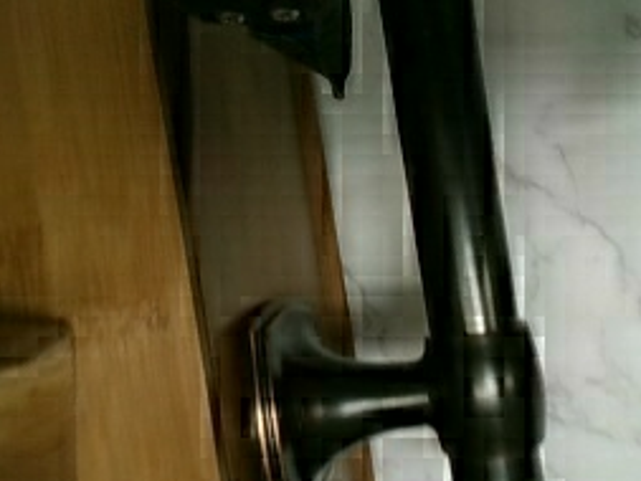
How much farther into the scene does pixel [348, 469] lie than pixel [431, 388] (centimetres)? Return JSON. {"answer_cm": 6.0}
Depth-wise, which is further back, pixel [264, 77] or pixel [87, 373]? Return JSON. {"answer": "pixel [264, 77]"}
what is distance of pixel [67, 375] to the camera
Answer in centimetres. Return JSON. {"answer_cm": 14.6}
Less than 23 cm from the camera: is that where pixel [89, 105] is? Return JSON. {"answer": true}
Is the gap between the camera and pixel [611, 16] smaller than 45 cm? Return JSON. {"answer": true}
